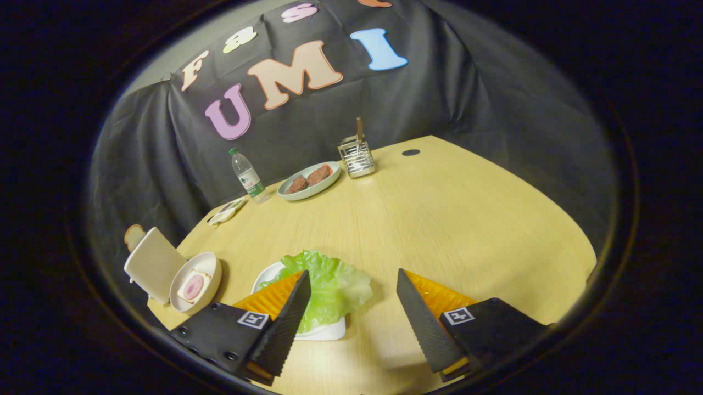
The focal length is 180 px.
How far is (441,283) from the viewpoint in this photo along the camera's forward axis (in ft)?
0.529

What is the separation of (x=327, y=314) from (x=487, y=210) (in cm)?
26.6

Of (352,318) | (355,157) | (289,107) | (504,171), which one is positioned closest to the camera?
(352,318)

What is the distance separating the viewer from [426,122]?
0.642 metres

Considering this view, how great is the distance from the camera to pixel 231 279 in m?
0.267

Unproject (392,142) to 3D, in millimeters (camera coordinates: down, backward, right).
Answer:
(-307, -724, 151)

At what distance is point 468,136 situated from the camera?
0.626m

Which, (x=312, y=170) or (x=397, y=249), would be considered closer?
(x=397, y=249)

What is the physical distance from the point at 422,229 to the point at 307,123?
0.739 m

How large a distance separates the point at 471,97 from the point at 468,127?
166 millimetres

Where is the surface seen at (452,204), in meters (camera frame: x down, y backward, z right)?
(0.000, -0.268, 0.157)

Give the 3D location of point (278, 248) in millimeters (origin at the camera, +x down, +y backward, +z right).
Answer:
(98, -320, -155)

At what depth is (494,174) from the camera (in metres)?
0.291

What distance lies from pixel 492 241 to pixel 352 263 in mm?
193

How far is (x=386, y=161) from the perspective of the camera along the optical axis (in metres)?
0.531

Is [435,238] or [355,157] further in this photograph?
[355,157]

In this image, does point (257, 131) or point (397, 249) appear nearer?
point (397, 249)

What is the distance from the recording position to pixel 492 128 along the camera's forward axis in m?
0.571

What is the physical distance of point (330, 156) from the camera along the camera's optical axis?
32.39 inches

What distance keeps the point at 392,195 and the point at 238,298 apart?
1.216 ft

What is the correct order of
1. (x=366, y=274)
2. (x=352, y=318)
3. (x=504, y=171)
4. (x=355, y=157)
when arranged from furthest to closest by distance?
(x=355, y=157) → (x=504, y=171) → (x=366, y=274) → (x=352, y=318)

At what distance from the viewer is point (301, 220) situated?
1.279 ft

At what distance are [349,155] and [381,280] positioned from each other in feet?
1.234
